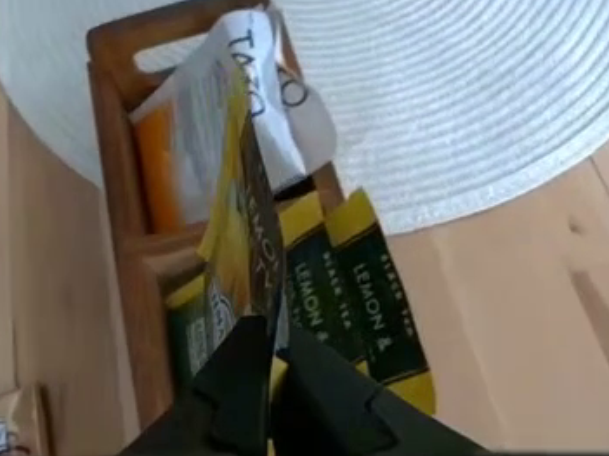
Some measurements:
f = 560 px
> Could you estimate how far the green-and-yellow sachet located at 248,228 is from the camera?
about 4.5 in
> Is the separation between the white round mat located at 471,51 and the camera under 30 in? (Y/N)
Y
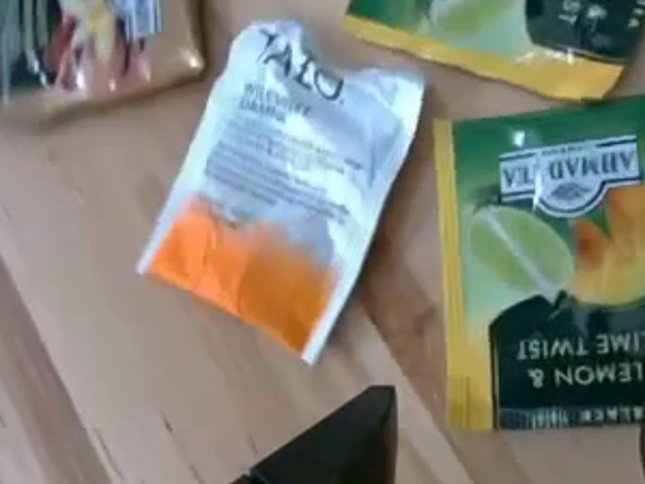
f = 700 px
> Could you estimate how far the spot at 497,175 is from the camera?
about 6.5 in
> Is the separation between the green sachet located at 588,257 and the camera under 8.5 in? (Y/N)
Y
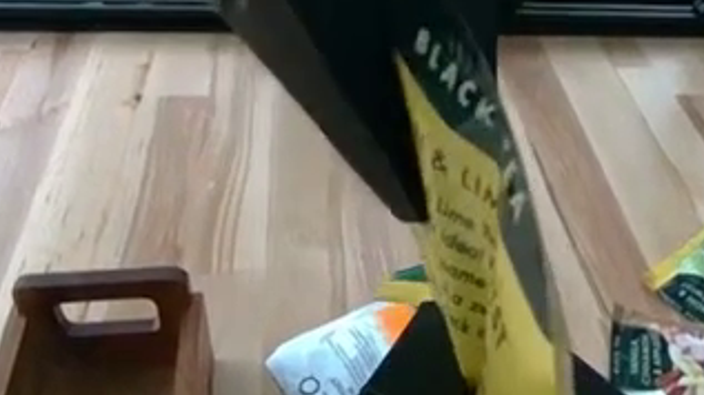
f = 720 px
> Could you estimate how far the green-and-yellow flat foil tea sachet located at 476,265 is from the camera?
about 2.9 in
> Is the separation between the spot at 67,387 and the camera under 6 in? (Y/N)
N
